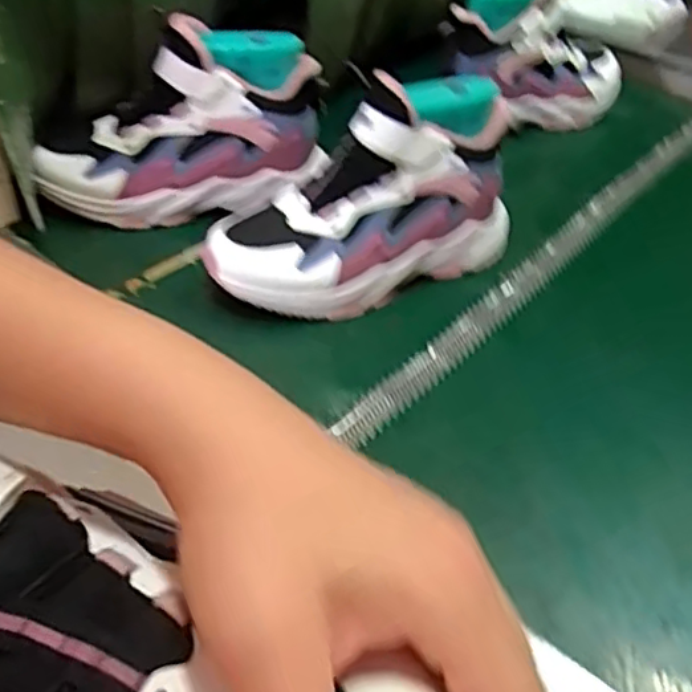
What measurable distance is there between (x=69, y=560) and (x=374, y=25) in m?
0.75

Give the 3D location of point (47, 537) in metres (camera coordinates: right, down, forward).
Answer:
(-0.090, 0.057, 0.233)

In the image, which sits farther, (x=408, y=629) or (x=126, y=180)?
(x=126, y=180)

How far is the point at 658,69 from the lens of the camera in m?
0.98

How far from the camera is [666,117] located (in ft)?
3.24

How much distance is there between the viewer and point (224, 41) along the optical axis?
2.061ft

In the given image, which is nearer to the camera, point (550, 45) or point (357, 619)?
point (357, 619)

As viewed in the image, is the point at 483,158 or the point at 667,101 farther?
the point at 667,101

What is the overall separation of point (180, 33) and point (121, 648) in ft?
1.72

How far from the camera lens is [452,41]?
79.3 centimetres

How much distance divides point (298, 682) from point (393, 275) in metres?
0.46

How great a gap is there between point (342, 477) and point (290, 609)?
0.04m

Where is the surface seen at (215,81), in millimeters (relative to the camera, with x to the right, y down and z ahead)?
(-108, -220, 632)

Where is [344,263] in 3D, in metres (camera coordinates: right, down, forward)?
(-0.002, -0.064, 0.587)

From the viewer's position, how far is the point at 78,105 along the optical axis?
0.67 metres

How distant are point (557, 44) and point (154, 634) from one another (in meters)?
0.79

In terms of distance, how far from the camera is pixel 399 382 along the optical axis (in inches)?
21.71

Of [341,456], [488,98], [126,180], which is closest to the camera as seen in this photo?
[341,456]

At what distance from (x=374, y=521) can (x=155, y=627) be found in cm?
7.6

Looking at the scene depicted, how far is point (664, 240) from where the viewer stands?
99.9cm

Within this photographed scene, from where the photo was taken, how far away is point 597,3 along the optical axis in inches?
43.57

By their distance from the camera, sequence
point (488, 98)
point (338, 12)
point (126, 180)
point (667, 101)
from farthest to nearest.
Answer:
point (667, 101), point (338, 12), point (126, 180), point (488, 98)

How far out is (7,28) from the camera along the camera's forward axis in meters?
0.54
